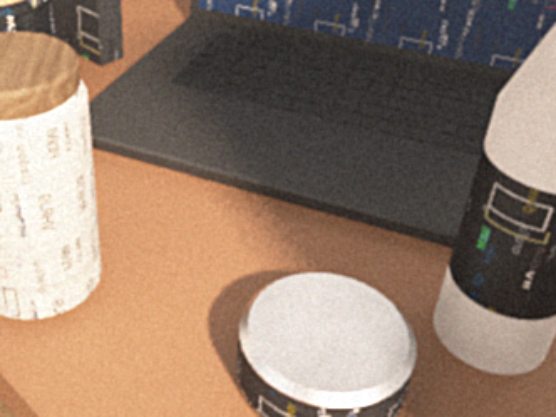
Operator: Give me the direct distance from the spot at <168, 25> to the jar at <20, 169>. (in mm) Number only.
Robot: 410
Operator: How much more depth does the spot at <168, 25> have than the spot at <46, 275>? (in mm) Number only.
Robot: 334
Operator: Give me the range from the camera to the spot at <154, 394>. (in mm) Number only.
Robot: 359
